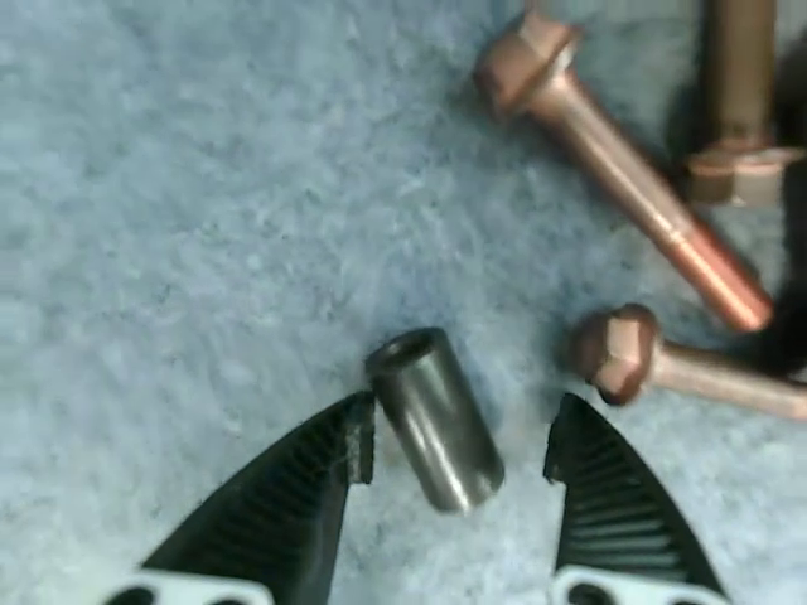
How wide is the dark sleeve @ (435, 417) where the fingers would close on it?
17 millimeters
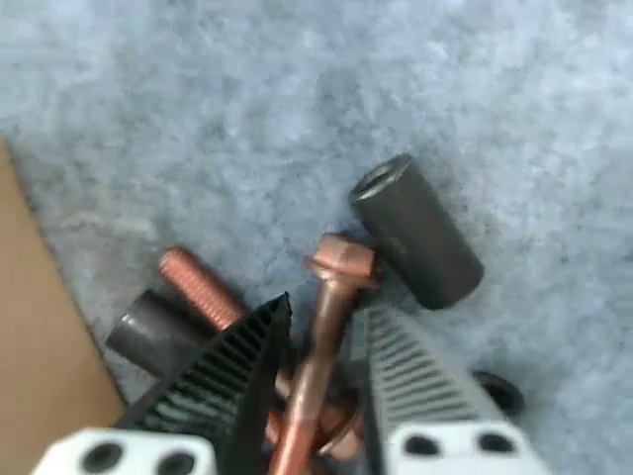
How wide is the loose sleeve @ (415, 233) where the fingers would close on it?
17 millimeters
